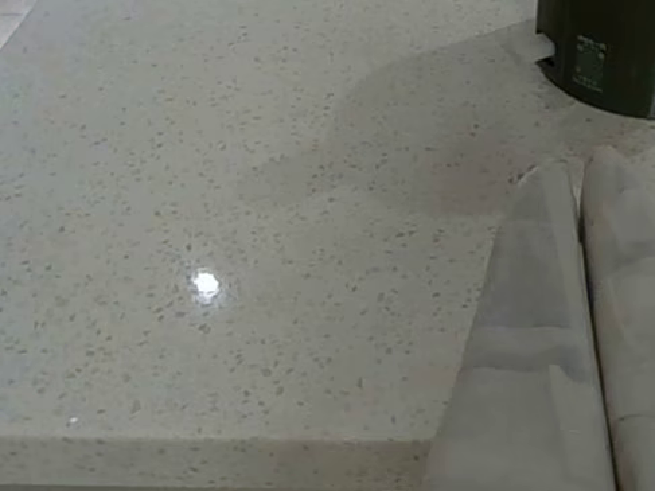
Can you tell if the spot at 436,156 is closer to the camera than the spot at 365,34? yep
How do the spot at 363,154 and the spot at 139,345 compare, which is closer to the camera? Reply in plain English. It's the spot at 139,345.
camera to the spot at 331,306 distance pls
No need to be exact. Reply in plain English. 39 cm or so.
Where along the depth axis is the spot at 155,54, counting from the camera? No need to be exact. Reply in plain English. Roughly 56 cm from the viewpoint.
Check whether the distance from the camera to the spot at 4,315 is below 90 cm. yep
Calculate the distance from the spot at 331,306 to the spot at 365,34. No need to be exact. Reply in plain English. Just about 23 cm.
Estimate the true distance between the spot at 139,345 and the spot at 4,315. No need to be exact. Reply in plain English. Close to 7 cm.
